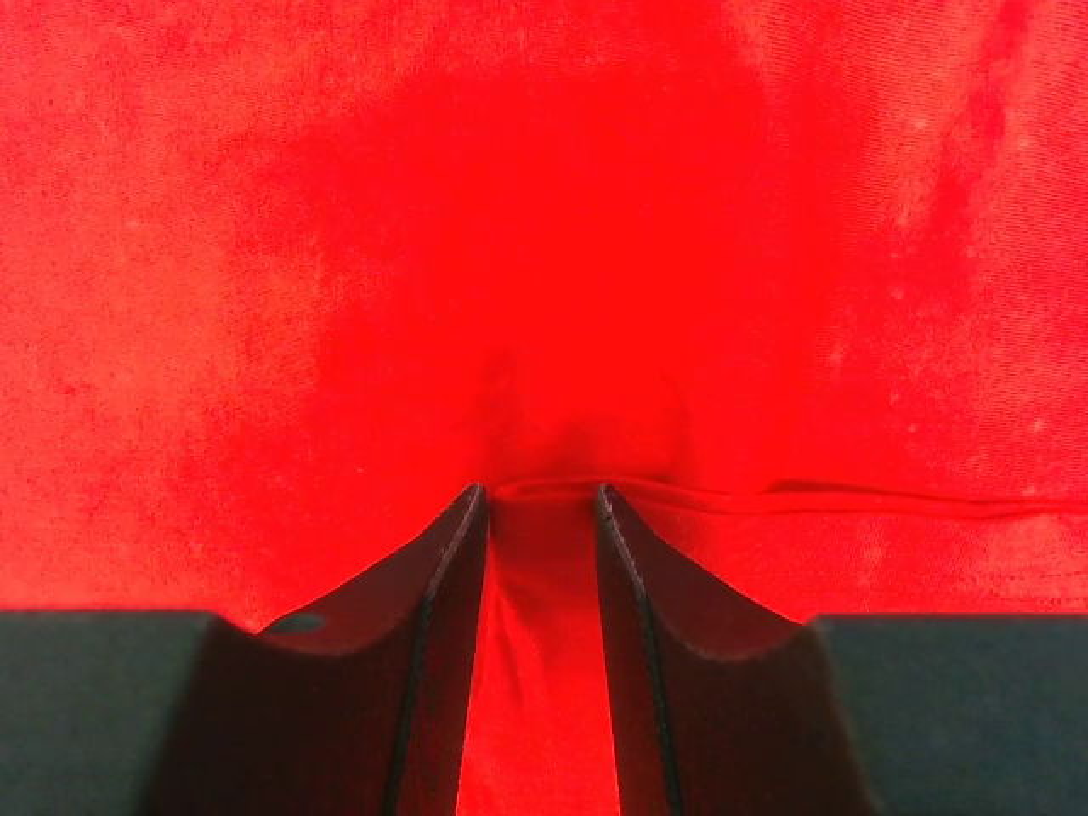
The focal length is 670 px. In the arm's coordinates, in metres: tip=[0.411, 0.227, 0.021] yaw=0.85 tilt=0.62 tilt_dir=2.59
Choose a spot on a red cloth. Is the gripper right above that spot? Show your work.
Red cloth: pixel (345, 262)
Where the gripper would land: (541, 494)
Gap right in the picture ≈ -0.042 m
Gap up in the picture ≈ 0.052 m
Picture right, in the arm's axes = (cos(yaw), sin(yaw)) = (cos(0.85), sin(0.85)) = (0.660, 0.751)
Picture up, in the arm's axes = (-sin(yaw), cos(yaw)) = (-0.751, 0.660)
Move = gap right × picture right + gap up × picture up = -0.042 × (0.660, 0.751) + 0.052 × (-0.751, 0.660) = (-0.067, 0.003) m
Target = tip + move = (0.411, 0.227) + (-0.067, 0.003) = (0.344, 0.230) m
Distance to move = √((-0.067)² + 0.003²) = 0.067 m
Lined up (within 0.02 m)? 0.067 ≥ 0.02, so no
